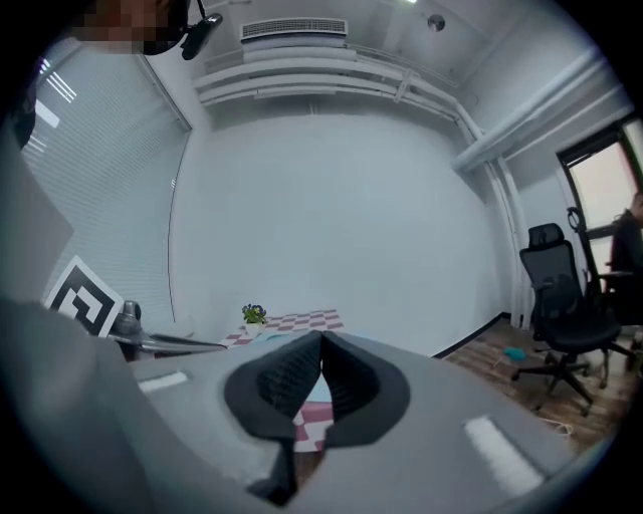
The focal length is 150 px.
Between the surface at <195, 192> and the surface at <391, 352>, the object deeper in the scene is the surface at <195, 192>.
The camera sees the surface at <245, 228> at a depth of 103.8 cm.
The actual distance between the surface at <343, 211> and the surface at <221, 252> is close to 96.6 cm.
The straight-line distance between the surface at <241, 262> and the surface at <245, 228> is 25.4 cm.
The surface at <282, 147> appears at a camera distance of 112.2 cm.
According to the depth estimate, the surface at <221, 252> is 100.7 cm from the camera.
